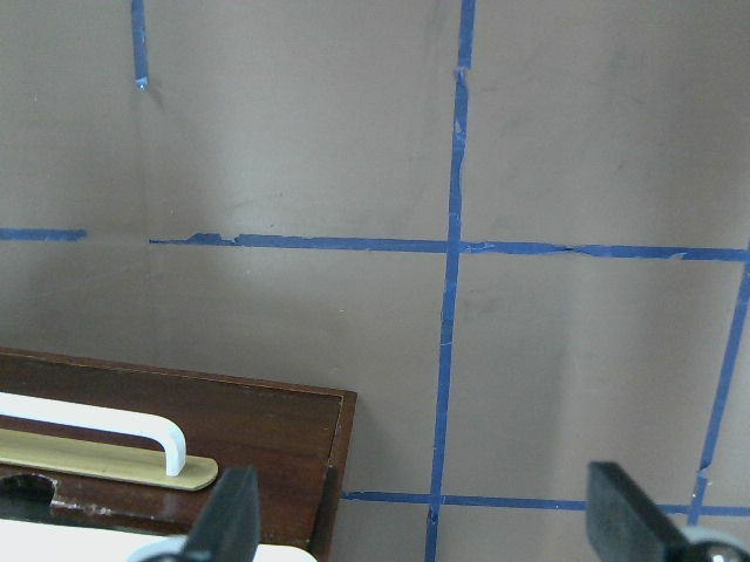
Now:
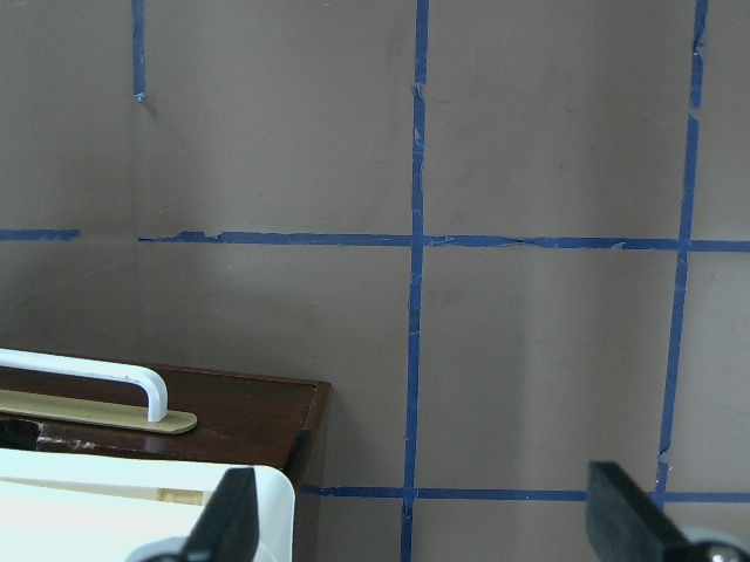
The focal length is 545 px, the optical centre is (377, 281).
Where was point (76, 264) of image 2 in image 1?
[85, 265]
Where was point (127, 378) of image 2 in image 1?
[144, 433]
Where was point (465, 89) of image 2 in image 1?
[516, 75]
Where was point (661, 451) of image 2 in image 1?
[702, 467]
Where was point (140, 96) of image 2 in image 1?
[142, 82]
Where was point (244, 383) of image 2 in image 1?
[266, 395]
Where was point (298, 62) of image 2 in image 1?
[321, 42]
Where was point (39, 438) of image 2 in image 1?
[52, 502]
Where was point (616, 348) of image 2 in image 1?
[665, 364]
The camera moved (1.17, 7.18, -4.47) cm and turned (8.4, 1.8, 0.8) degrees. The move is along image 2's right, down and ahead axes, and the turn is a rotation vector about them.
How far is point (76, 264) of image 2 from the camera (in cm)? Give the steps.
In image 1: (85, 265)
Lens distortion: small
With the camera's turn undone = (85, 265) rotated by (-8.4, -1.8, -0.8) degrees = (61, 350)
Disparity in y = 350 - 264 = 86 px
Pixels from centre = 350 - 281 = 69 px
Depth = (focal length · move down - pixels from centre · move ahead) / disparity = (545 · 7.18 - 69 · (-4.47)) / 86 = (3913.1 - (-308.43)) / 86 = 4221.53 / 86 = 49.1 cm
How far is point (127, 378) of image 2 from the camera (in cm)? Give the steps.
In image 1: (144, 433)
Lens distortion: small
With the camera's turn undone = (144, 433) rotated by (-8.4, -1.8, -0.8) degrees = (113, 530)
Disparity in y = 530 - 378 = 152 px
Pixels from centre = 530 - 281 = 249 px
Depth = (focal length · move down - pixels from centre · move ahead) / disparity = (545 · 7.18 - 249 · (-4.47)) / 152 = (3913.1 - (-1113.03)) / 152 = 5026.13 / 152 = 33.1 cm
